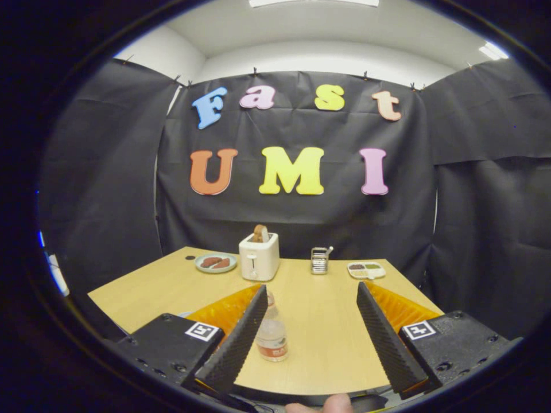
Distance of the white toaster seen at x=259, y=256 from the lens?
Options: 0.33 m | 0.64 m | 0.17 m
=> 0.64 m
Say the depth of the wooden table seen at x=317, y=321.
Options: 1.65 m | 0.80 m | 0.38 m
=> 0.38 m
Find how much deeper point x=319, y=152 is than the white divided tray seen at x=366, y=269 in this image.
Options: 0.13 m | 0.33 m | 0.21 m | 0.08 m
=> 0.33 m
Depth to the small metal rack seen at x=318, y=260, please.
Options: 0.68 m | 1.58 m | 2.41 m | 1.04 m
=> 0.68 m
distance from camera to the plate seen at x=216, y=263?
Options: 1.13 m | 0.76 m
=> 0.76 m
